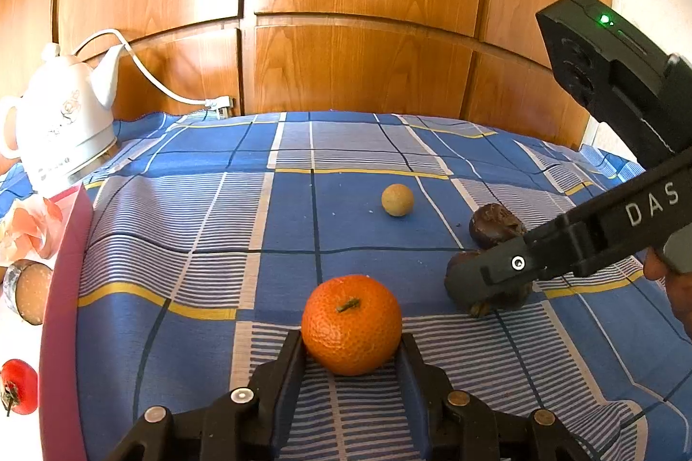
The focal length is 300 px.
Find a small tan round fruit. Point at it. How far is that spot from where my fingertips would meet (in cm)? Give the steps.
Where the fingertips would meet: at (348, 340), depth: about 13.1 cm
Small tan round fruit: at (398, 200), depth: about 20.1 cm
Ahead = object depth - fingertip depth = 20.1 - 13.1 = 7.0 cm
Right of the fingertips: about 3.5 cm
Down from the fingertips: about -7.9 cm
Total distance = sqrt(ahead^2 + right^2 + down^2) = sqrt(7.0^2 + 3.5^2 + (-7.9)^2) = 11.1 cm
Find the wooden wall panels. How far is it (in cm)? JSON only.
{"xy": [351, 26], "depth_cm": 34.5}
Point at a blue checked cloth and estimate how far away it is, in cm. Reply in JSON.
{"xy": [274, 227], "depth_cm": 18.7}
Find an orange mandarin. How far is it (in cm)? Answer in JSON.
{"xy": [351, 323], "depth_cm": 9.9}
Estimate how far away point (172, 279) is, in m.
0.137
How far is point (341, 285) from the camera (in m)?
0.110
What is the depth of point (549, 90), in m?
0.436
